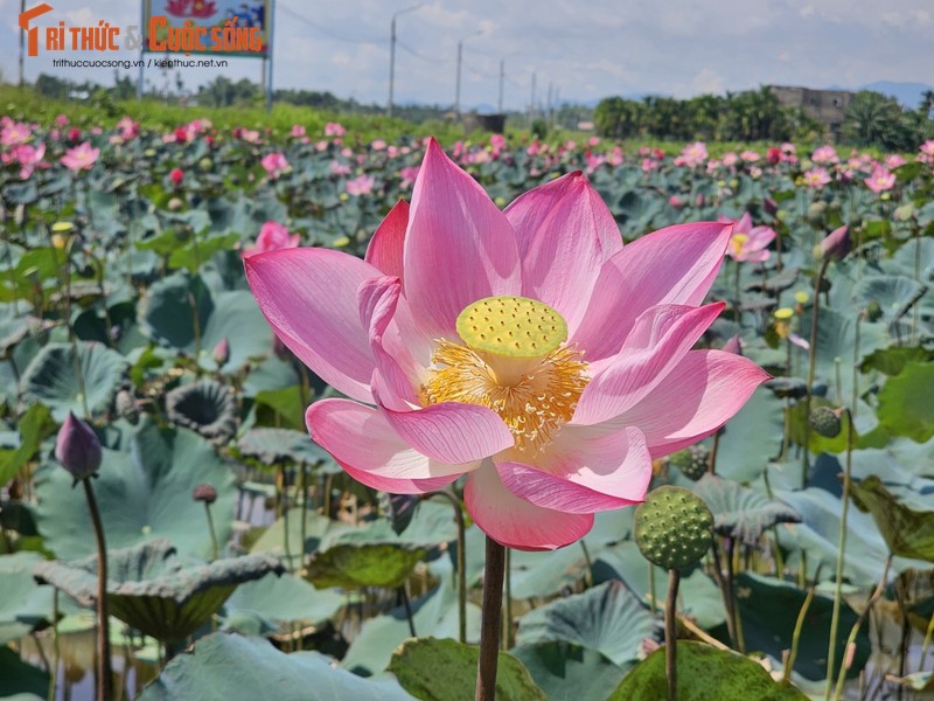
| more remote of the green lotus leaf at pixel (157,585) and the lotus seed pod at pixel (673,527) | The green lotus leaf. |
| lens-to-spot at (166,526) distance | 7.7 feet. |
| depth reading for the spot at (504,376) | 4.1 feet. |
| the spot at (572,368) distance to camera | 4.2 feet. |
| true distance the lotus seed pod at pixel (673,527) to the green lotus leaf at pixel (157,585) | 2.1 feet. |
